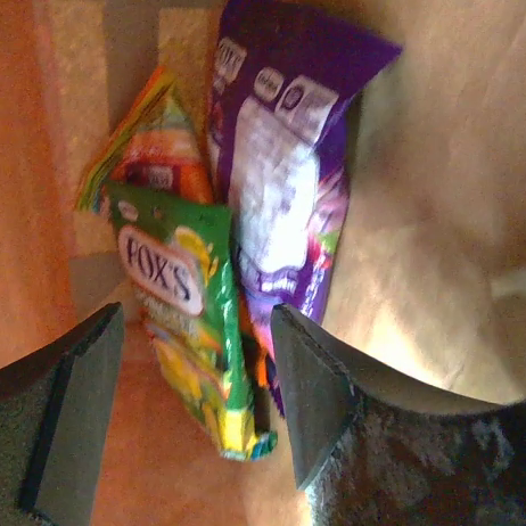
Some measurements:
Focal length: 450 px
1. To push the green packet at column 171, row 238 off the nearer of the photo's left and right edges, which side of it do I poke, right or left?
right
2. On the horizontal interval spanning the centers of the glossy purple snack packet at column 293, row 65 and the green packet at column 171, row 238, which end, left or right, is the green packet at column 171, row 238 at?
left
